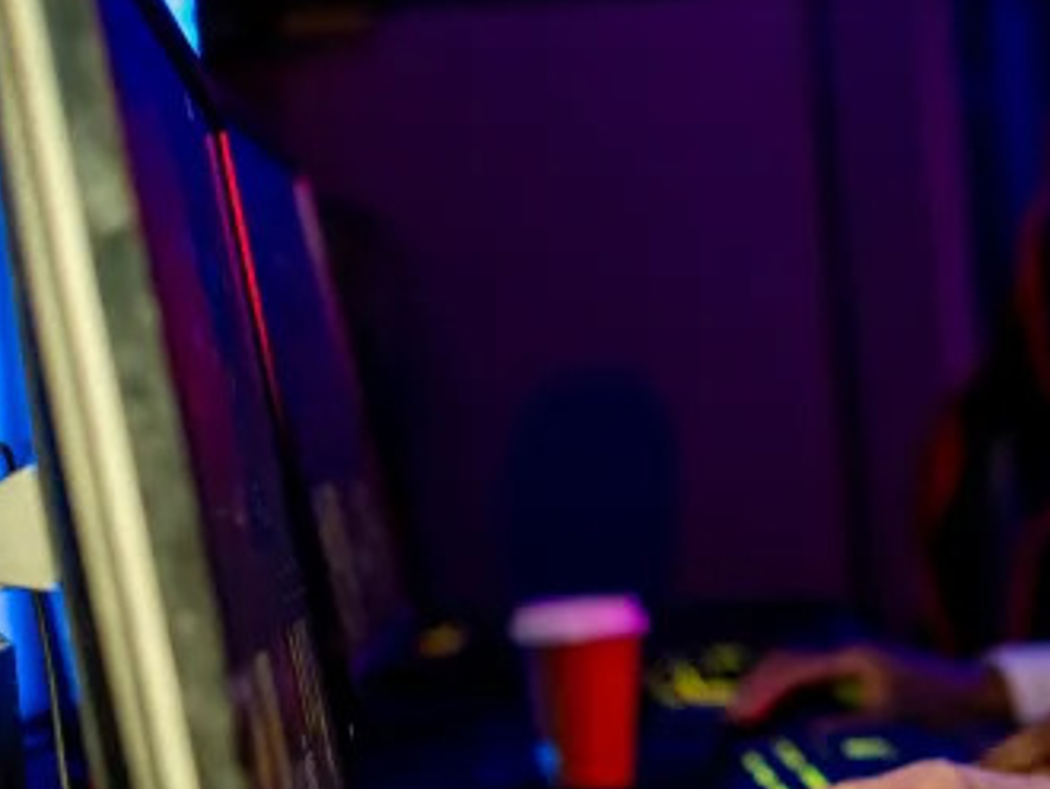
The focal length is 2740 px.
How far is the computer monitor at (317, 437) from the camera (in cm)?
178.2
